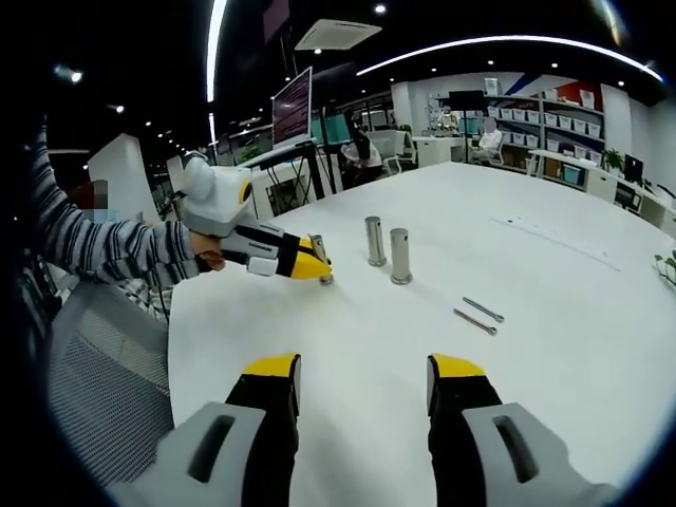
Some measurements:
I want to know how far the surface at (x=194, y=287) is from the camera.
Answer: 328 millimeters
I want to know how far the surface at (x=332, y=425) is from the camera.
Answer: 131 millimeters
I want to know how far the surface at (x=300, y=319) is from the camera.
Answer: 236 millimeters
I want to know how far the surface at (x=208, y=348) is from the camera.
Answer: 208 millimeters
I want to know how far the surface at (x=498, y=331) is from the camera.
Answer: 173 millimeters
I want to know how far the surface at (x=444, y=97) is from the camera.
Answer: 4211 millimeters
